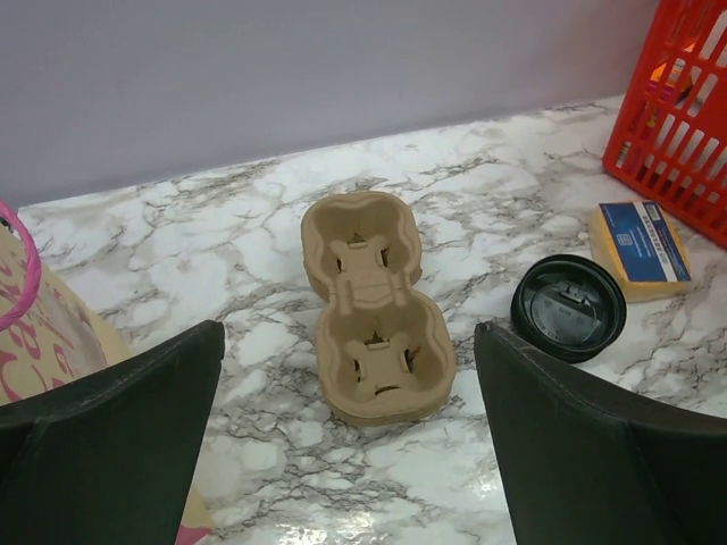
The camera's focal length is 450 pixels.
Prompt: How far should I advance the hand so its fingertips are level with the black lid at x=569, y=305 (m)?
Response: 0.156

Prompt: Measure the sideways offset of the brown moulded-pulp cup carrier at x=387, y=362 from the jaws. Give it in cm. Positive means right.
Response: 2.5

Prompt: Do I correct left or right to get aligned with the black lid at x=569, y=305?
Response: right

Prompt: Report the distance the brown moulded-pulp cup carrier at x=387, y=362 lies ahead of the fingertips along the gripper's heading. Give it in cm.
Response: 10.9

